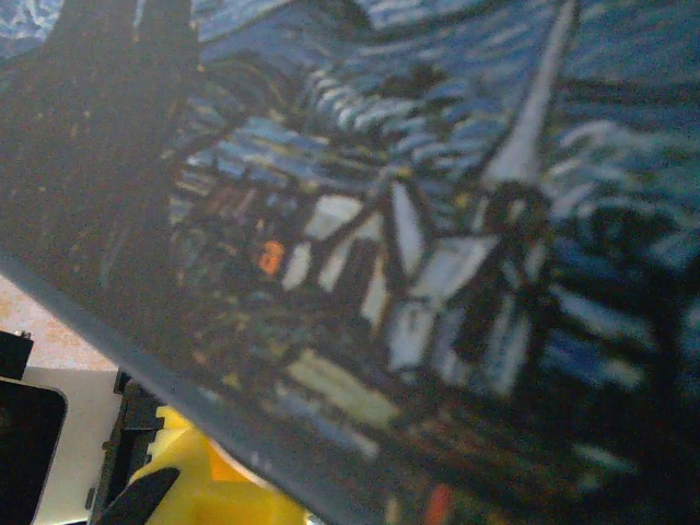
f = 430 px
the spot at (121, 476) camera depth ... 15.0 centimeters
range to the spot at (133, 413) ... 15.2 centimeters
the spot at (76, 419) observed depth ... 15.2 centimeters
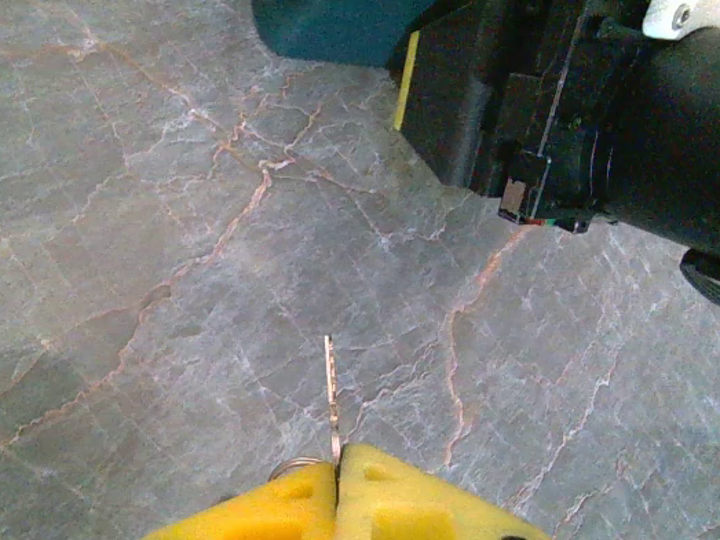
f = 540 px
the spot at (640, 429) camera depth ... 27.3 centimeters
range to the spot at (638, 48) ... 14.6 centimeters
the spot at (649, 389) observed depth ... 28.3 centimeters
